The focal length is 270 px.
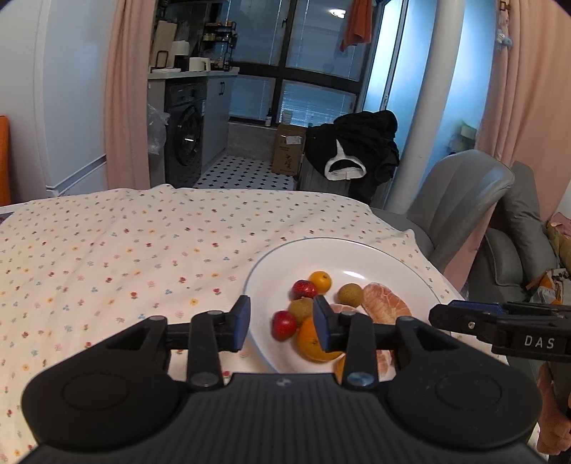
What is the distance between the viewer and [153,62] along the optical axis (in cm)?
112.4

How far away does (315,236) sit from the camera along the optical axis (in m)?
0.376

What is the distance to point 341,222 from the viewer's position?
0.425 m

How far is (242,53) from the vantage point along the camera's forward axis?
2.180 m

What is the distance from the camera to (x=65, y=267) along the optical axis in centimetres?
23.6

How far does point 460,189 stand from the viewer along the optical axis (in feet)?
2.910

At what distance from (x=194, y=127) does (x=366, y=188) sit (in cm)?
128.7

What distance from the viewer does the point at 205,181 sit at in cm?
205.4

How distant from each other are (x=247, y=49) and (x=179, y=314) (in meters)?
2.770

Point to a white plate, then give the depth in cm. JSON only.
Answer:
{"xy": [356, 257], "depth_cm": 30.4}

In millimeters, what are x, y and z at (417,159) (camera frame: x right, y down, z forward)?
(609, -362, 1066)

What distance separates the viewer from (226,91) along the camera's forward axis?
2140 millimetres

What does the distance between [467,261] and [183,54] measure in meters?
2.255

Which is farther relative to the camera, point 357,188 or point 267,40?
point 267,40

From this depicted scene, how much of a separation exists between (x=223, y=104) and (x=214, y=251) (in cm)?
230.8

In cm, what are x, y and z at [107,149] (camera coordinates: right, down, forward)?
(-73.8, -37.6, 89.2)

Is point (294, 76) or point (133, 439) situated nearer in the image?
point (133, 439)

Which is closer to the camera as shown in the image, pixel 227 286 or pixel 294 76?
pixel 227 286
